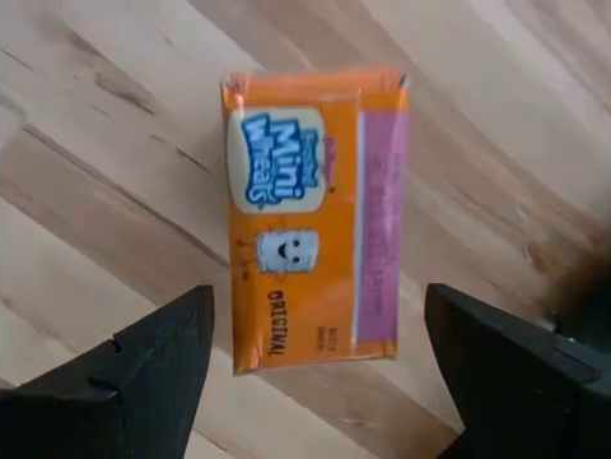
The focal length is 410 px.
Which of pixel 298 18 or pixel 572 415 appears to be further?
pixel 298 18

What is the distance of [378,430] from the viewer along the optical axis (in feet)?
0.845

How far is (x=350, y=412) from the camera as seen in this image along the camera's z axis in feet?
0.828

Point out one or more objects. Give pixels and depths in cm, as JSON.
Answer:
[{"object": "orange cereal box", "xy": [313, 218], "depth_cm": 9.3}]

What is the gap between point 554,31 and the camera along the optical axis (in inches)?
8.37

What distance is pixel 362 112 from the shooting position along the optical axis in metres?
0.090

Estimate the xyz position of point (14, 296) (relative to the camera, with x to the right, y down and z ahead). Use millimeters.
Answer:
(-156, 36, 213)

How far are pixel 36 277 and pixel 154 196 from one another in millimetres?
78

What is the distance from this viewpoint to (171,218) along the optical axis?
21.3 cm

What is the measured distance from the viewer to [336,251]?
96 mm

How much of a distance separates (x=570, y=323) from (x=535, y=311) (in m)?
0.018

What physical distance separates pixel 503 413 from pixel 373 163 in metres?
0.055

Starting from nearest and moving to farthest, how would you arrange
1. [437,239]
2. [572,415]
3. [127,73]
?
1. [572,415]
2. [127,73]
3. [437,239]

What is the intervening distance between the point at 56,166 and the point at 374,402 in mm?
222

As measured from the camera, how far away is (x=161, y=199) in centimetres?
21.0

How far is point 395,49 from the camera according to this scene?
0.675ft

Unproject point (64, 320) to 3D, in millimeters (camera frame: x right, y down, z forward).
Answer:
(-132, 50, 219)
